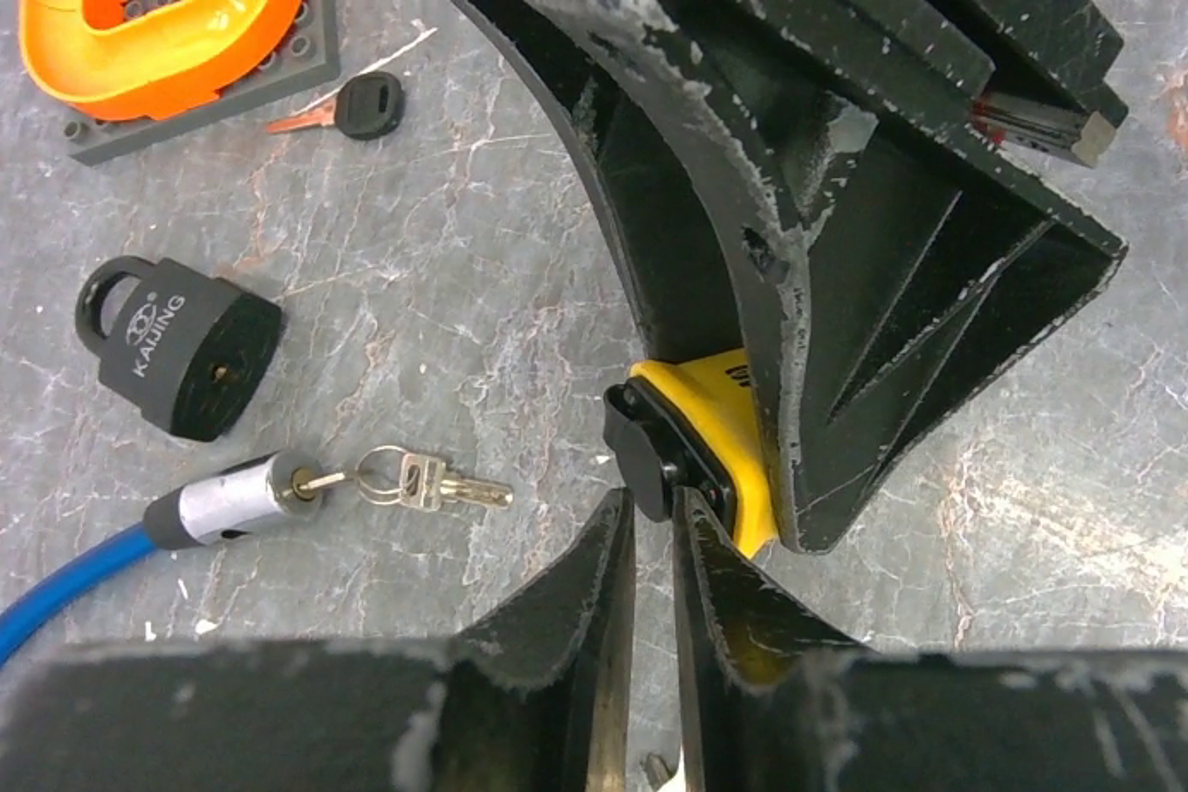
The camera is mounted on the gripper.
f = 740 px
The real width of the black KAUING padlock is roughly 51mm.
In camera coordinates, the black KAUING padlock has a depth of 254mm.
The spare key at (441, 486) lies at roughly 248mm from the camera.
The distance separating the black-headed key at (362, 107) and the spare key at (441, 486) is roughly 153mm.
